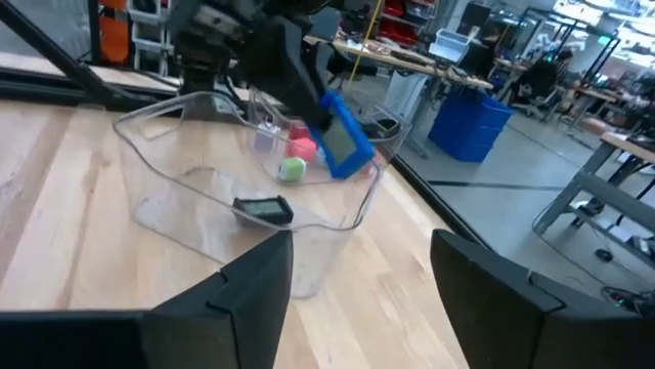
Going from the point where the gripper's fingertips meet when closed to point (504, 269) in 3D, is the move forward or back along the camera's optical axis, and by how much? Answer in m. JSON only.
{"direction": "back", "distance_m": 0.035}

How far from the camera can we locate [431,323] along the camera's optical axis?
1.176 feet

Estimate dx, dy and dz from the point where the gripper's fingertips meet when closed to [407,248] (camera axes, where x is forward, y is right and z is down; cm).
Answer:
(34.7, 9.8, 6.8)

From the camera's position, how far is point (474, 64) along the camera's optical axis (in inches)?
188.75

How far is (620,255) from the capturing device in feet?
8.57

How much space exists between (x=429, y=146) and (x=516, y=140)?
2092 millimetres

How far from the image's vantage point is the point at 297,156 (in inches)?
20.63

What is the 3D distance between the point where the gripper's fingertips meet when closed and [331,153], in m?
0.14

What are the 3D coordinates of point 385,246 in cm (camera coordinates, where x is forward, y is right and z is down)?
(44.6, 7.6, 8.2)

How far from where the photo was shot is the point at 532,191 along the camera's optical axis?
325.6 cm

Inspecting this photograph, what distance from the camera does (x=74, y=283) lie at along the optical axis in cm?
27.6

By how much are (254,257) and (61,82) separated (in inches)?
23.76

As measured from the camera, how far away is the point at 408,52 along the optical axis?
2.73m

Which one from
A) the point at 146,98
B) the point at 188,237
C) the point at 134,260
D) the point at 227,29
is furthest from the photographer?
the point at 146,98

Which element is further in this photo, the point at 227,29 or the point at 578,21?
the point at 578,21

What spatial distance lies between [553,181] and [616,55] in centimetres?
227.5

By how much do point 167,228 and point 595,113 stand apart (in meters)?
5.97

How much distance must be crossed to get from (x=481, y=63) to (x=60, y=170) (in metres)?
5.38

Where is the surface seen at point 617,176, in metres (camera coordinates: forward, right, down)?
(2.464, 2.176, -0.066)

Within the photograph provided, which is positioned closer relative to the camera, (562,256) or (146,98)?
(146,98)

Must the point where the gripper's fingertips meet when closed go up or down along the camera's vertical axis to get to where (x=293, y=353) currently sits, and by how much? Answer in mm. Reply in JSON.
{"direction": "down", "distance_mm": 126}

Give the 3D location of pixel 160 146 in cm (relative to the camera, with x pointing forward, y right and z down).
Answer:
(47.3, -24.4, -5.7)

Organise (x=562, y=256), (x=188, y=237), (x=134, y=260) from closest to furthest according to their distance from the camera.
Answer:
(x=134, y=260)
(x=188, y=237)
(x=562, y=256)

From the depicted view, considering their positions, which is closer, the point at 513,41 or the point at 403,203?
the point at 403,203

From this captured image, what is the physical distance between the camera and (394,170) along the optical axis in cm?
65.2

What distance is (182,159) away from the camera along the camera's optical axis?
46.8cm

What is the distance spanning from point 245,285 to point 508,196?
3.32 m
